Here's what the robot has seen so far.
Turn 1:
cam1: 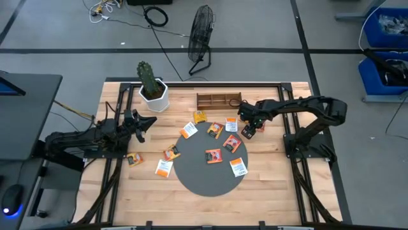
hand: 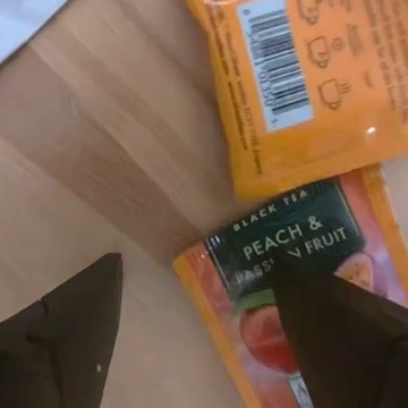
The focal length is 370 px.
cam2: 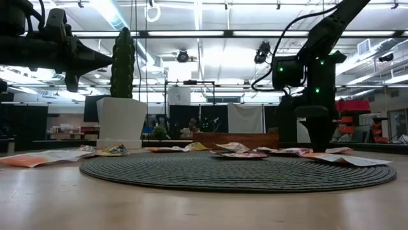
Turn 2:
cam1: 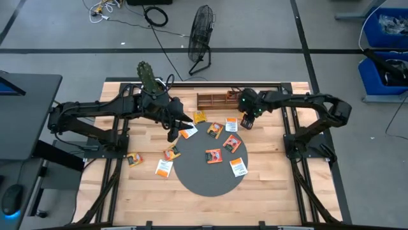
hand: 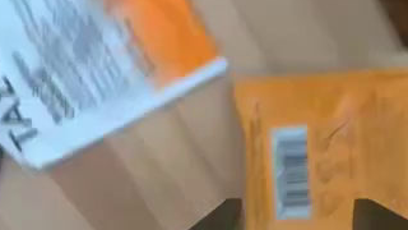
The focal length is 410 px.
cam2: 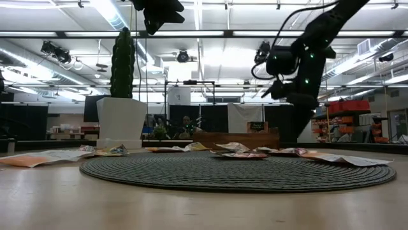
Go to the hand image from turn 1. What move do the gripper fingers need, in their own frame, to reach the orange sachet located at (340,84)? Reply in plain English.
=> Estimate: 3.4 cm to the right, 5.2 cm up and 0.4 cm forward.
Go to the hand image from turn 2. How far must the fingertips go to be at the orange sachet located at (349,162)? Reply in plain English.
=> That's about 4.3 cm.
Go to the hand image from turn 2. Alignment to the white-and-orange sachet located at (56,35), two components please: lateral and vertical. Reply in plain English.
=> The move is 7.6 cm to the left and 4.2 cm up.
